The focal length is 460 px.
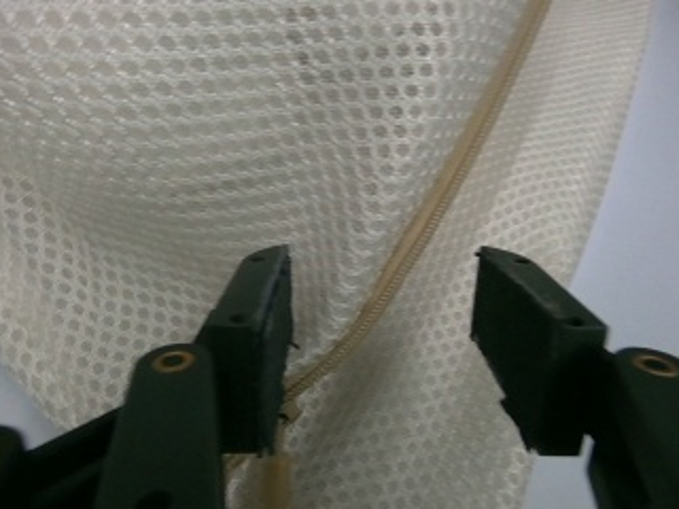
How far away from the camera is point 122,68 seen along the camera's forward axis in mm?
85

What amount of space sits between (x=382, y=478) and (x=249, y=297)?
0.051 metres

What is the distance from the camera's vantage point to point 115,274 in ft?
0.332

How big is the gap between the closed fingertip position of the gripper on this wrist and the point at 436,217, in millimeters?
26

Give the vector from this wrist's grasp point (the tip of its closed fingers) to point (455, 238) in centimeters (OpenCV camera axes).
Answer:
(2.2, -1.2, 1.7)

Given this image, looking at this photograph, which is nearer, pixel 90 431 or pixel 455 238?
pixel 90 431

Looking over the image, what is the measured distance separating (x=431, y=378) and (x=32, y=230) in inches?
3.69

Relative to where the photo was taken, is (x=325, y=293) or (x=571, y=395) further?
(x=325, y=293)

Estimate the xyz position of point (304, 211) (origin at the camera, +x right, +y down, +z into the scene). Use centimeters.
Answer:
(-0.8, -0.9, 10.1)

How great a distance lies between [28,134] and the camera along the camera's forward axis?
0.089 meters

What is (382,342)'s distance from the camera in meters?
0.109

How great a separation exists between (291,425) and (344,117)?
6.6 cm

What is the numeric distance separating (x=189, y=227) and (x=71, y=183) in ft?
0.084

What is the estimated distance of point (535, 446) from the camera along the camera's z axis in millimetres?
73

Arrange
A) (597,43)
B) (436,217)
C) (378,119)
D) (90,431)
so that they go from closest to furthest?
1. (90,431)
2. (378,119)
3. (436,217)
4. (597,43)

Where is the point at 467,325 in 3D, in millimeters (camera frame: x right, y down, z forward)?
(32, 18, 116)

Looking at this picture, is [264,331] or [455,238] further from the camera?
[455,238]

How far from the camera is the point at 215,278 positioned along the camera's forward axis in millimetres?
106

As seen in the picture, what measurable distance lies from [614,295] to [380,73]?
0.116m

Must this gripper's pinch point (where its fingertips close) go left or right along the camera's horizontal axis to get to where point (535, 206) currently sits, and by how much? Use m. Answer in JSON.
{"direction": "right", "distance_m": 0.050}

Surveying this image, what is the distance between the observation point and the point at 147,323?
101 mm

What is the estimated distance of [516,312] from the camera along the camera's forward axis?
0.079 metres

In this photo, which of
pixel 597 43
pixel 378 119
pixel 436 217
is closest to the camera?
pixel 378 119

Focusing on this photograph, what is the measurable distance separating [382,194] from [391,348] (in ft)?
0.122

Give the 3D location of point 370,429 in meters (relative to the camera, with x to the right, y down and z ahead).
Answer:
(0.007, 0.038, 0.100)

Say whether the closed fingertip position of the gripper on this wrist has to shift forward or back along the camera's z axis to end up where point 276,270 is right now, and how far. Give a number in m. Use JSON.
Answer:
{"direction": "back", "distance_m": 0.026}

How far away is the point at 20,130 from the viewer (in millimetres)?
88
